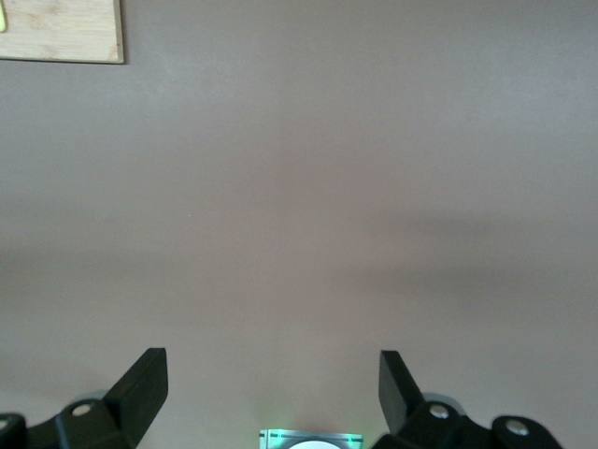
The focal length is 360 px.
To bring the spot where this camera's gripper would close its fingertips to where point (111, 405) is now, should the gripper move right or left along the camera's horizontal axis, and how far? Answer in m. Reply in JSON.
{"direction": "left", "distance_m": 0.049}

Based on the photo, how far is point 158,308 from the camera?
615 mm

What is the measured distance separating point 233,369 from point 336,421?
0.714ft

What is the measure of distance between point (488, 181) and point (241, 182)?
14.73 inches

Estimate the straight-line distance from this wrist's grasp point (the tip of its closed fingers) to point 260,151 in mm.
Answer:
417

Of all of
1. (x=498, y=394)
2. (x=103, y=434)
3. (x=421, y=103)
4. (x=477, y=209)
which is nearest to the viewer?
(x=103, y=434)

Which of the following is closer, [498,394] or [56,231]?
[56,231]

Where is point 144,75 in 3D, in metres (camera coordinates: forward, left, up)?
(0.516, 0.226, 0.217)

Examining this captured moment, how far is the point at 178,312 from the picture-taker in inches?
24.25

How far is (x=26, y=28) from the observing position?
492mm

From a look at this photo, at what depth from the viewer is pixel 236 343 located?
629mm

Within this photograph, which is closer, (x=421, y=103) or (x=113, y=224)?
(x=421, y=103)

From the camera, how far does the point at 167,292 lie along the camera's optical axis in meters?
0.606

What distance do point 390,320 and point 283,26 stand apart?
48.1cm

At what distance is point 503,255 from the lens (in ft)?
1.882

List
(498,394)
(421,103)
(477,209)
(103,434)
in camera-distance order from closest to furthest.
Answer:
(103,434) < (421,103) < (477,209) < (498,394)

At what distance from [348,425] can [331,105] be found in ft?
1.857

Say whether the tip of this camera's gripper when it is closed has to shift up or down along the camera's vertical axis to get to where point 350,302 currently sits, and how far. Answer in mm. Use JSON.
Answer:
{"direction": "down", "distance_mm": 68}

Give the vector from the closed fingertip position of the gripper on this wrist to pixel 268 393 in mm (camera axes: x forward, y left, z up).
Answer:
(490, 49, -244)

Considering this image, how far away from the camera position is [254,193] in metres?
0.558

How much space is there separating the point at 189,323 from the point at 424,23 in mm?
586

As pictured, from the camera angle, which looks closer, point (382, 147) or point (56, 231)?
point (382, 147)

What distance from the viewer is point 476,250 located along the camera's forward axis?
57.3 cm

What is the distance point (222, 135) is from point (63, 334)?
0.456 m

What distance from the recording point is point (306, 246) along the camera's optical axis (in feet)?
1.897

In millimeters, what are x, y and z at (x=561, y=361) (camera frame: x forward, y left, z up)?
(621, -451, -235)

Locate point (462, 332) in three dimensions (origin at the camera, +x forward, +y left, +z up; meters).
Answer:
(0.611, -0.275, -0.181)
